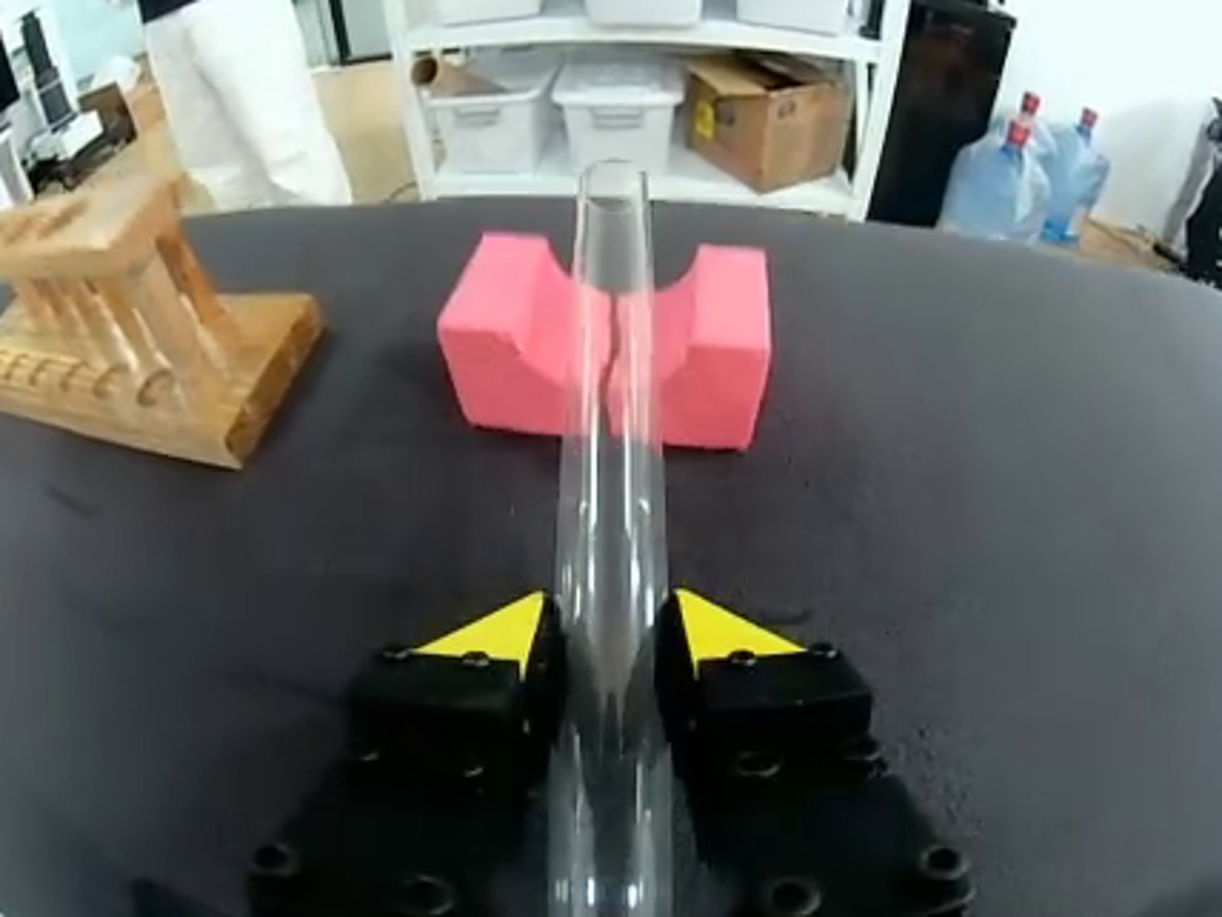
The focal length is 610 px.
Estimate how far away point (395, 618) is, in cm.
13.2
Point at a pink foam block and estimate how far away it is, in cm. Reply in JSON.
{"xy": [503, 327], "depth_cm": 14.9}
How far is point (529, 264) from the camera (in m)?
0.163
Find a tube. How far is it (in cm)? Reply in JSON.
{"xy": [612, 764], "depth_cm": 9.1}
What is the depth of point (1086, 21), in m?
1.240
